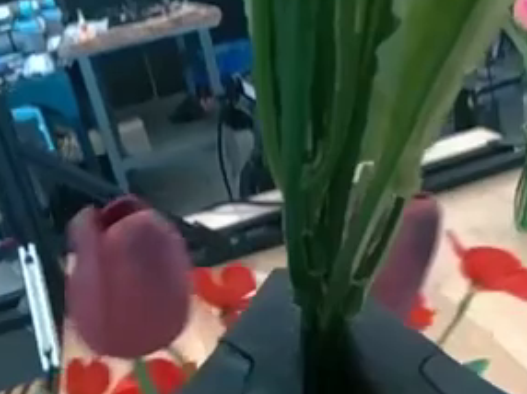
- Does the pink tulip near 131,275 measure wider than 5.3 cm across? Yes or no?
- no
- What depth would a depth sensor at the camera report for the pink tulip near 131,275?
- 15.8 cm
